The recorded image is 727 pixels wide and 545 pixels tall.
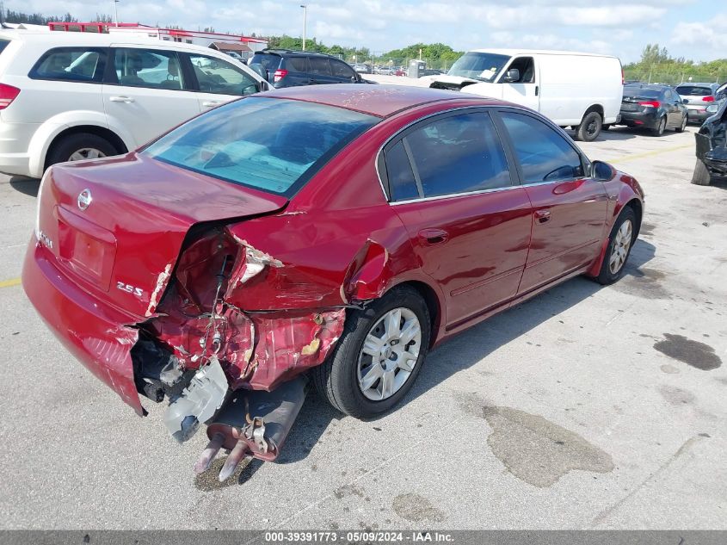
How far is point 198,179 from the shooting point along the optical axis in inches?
119

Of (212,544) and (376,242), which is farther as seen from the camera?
(376,242)

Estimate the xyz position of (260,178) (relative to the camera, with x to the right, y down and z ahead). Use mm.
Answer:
(-514, -467, 3033)

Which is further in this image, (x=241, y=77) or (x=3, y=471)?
(x=241, y=77)

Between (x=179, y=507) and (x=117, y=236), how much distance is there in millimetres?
1168

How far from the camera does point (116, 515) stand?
2486 mm

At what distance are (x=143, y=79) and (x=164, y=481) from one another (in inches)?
233

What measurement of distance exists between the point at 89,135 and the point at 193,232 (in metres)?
5.14

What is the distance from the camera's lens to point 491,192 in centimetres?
372

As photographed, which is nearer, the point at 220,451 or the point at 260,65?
the point at 220,451

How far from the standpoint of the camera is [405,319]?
325 cm

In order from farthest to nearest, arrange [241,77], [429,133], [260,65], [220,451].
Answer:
[260,65], [241,77], [429,133], [220,451]

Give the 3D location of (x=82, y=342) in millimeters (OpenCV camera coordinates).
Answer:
(-1245, 308, 2697)

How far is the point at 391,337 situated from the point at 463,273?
0.64 metres

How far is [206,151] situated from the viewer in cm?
342

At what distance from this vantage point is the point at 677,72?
186ft

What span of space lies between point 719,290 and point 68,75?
7.09 metres

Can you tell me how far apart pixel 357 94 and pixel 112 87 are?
14.6 ft

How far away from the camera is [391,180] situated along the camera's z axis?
124 inches

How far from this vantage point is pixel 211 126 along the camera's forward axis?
3713mm

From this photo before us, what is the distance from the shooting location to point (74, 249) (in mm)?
2812

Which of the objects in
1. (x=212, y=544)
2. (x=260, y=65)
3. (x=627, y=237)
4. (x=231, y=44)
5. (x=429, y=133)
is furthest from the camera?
(x=231, y=44)

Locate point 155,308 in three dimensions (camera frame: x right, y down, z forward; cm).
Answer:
(-86, 15, 252)
